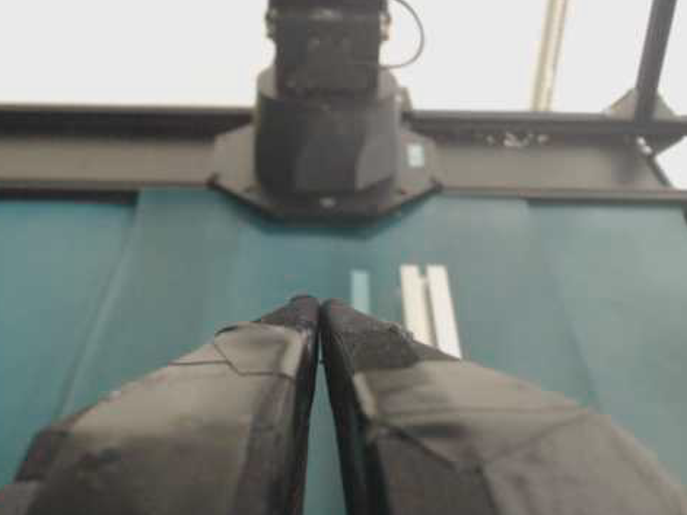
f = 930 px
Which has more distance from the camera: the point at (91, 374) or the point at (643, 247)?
point at (643, 247)
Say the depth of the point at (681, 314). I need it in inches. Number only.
27.0
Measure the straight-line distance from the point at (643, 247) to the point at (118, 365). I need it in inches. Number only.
17.1
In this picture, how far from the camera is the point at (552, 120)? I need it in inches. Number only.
36.6
